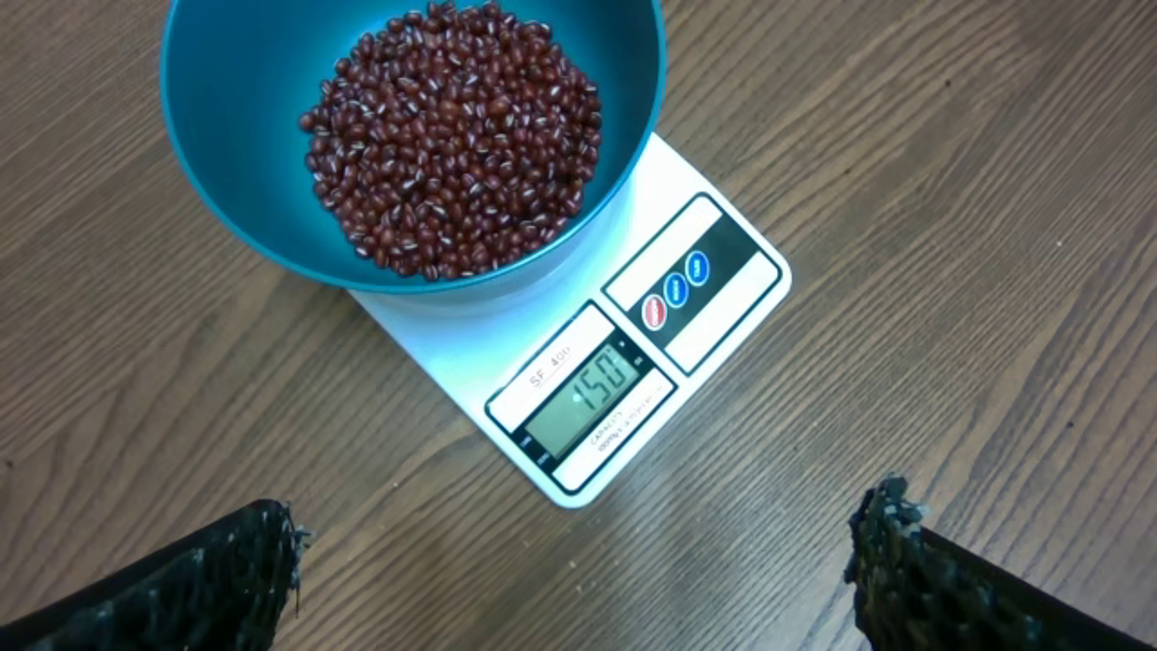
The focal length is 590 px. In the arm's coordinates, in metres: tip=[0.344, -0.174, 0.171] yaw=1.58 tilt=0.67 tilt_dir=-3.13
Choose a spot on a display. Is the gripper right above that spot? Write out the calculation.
Display: at (592, 389)
Where the gripper would land: (577, 483)
Gap right in the picture: about 0.005 m
Gap up in the picture: about 0.040 m
Picture right, in the arm's axes = (cos(yaw), sin(yaw)) = (cos(1.58), sin(1.58)) = (-0.009, 1.000)
Picture up, in the arm's axes = (-sin(yaw), cos(yaw)) = (-1.000, -0.009)
Move = gap right * picture right + gap up * picture up = 0.005 * (-0.009, 1.000) + 0.040 * (-1.000, -0.009) = (-0.040, 0.005) m
New position = tip + move = (0.344, -0.174) + (-0.040, 0.005) = (0.304, -0.169) m
Length of the move = sqrt((-0.040)^2 + 0.005^2) = 0.040 m
Lined up (within 0.02 m)? 0.040 >= 0.02, so no
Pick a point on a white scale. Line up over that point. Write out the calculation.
White scale: at (568, 349)
Where the gripper would land: (577, 483)
Gap right in the picture: about -0.004 m
Gap up in the picture: about 0.057 m
Picture right, in the arm's axes = (cos(yaw), sin(yaw)) = (cos(1.58), sin(1.58)) = (-0.009, 1.000)
Picture up, in the arm's axes = (-sin(yaw), cos(yaw)) = (-1.000, -0.009)
Move = gap right * picture right + gap up * picture up = -0.004 * (-0.009, 1.000) + 0.057 * (-1.000, -0.009) = (-0.057, -0.005) m
New position = tip + move = (0.344, -0.174) + (-0.057, -0.005) = (0.287, -0.179) m
Length of the move = sqrt((-0.057)^2 + (-0.005)^2) = 0.057 m
Lined up already (within 0.02 m)? 0.057 >= 0.02, so no
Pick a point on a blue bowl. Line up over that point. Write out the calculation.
Blue bowl: at (250, 51)
Where the gripper would land: (577, 483)
Gap right in the picture: about -0.129 m
Gap up in the picture: about 0.162 m
Picture right, in the arm's axes = (cos(yaw), sin(yaw)) = (cos(1.58), sin(1.58)) = (-0.009, 1.000)
Picture up, in the arm's axes = (-sin(yaw), cos(yaw)) = (-1.000, -0.009)
Move = gap right * picture right + gap up * picture up = -0.129 * (-0.009, 1.000) + 0.162 * (-1.000, -0.009) = (-0.161, -0.130) m
New position = tip + move = (0.344, -0.174) + (-0.161, -0.130) = (0.183, -0.304) m
Length of the move = sqrt((-0.161)^2 + (-0.130)^2) = 0.207 m
Lined up already (within 0.02 m)? 0.207 >= 0.02, so no
